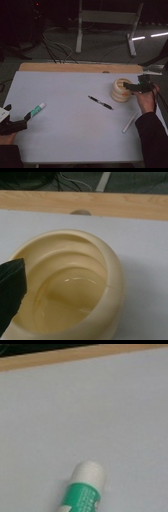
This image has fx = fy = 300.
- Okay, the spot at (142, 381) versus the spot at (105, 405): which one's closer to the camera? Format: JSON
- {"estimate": "spot at (105, 405)"}
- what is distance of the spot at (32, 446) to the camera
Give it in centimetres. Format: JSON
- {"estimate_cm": 28.1}
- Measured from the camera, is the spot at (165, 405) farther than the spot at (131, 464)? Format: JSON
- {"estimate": true}
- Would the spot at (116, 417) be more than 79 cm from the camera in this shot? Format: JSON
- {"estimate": false}
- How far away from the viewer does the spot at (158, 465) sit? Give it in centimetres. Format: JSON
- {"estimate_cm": 27.5}
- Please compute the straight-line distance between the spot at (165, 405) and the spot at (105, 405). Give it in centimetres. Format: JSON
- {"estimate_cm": 7.1}
